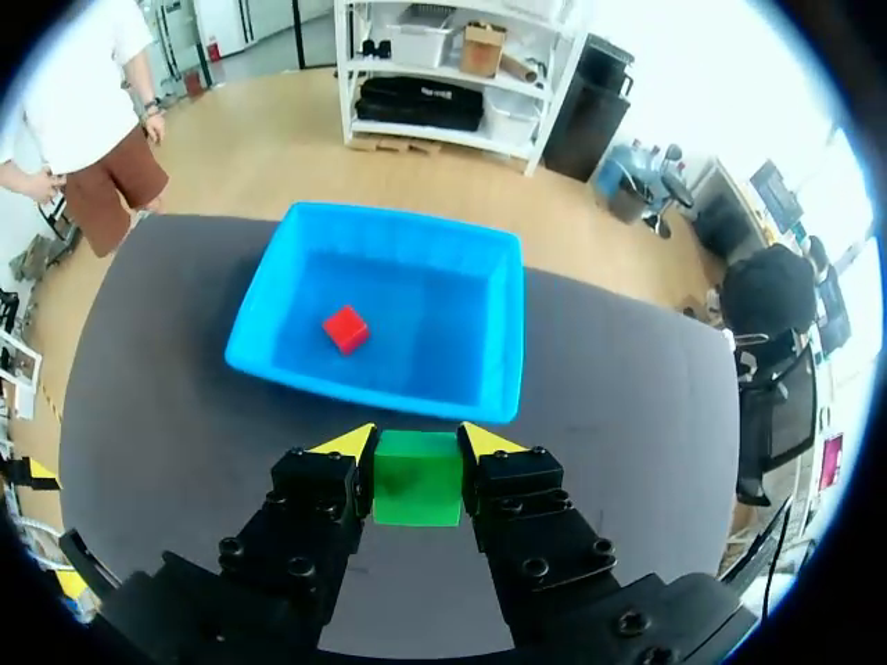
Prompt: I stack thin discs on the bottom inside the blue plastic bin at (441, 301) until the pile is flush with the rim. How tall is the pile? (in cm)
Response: About 7.1 centimetres.

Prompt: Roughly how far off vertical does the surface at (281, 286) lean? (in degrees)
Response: About 0 deg.

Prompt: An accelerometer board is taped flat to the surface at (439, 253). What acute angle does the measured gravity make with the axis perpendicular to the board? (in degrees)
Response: About 86 deg.

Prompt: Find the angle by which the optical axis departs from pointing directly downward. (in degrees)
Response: About 24 deg.

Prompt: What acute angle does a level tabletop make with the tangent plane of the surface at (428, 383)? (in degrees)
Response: About 1 deg.

